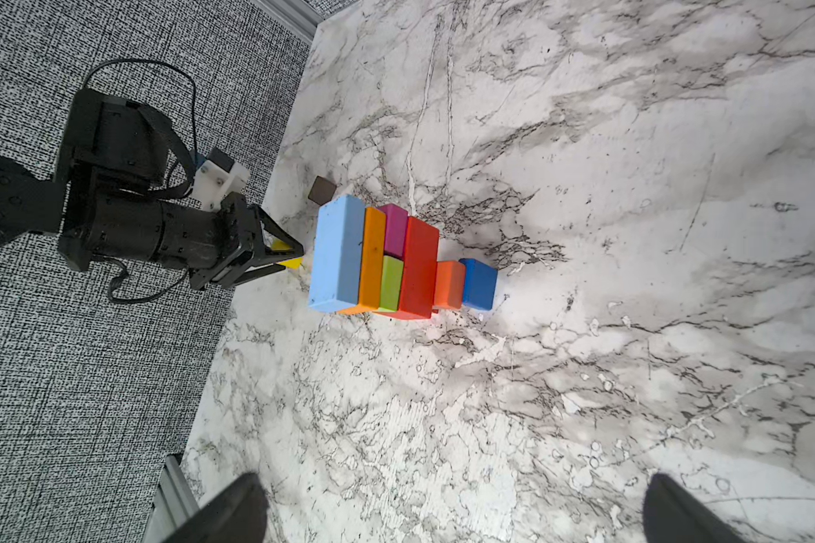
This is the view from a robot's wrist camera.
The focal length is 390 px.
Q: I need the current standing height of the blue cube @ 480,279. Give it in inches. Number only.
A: 1.1
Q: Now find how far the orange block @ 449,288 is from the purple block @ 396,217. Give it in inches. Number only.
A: 2.2
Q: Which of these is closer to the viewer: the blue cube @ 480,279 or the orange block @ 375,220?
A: orange block
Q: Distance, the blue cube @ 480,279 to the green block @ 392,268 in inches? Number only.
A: 2.7
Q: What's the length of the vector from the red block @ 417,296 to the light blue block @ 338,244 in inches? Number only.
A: 2.4
